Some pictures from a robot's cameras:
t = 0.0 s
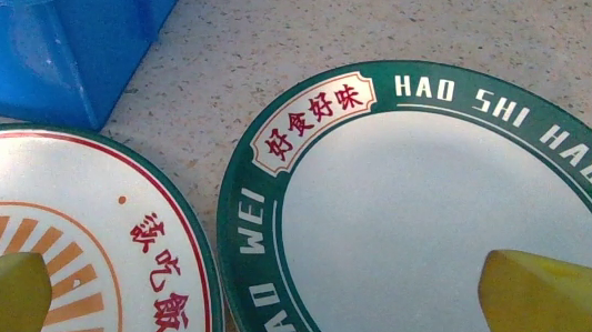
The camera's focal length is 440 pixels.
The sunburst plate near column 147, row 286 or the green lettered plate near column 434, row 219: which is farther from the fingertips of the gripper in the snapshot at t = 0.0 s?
the green lettered plate

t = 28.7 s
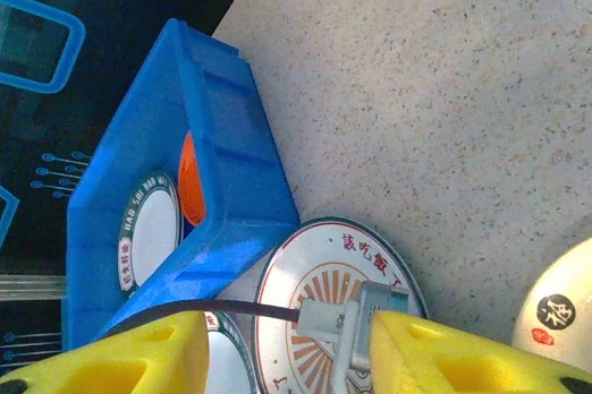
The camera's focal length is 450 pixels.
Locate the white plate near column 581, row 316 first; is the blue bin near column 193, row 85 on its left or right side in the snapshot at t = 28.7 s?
left

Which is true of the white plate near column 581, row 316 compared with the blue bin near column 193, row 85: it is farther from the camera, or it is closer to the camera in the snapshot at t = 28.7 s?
closer

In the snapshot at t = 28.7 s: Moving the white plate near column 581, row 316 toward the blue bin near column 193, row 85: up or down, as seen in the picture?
up

